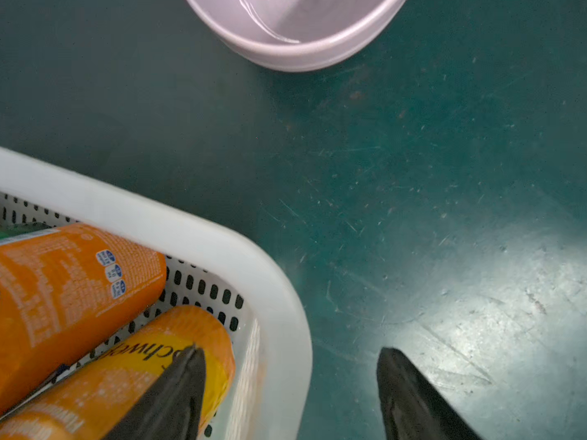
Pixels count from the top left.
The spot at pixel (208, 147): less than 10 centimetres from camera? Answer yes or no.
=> No.
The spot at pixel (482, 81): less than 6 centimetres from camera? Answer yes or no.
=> No.
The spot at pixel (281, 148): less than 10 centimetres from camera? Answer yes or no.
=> No.
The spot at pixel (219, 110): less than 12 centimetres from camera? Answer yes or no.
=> No.
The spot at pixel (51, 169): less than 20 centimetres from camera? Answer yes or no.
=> Yes.
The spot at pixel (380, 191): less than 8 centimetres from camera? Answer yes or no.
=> No.
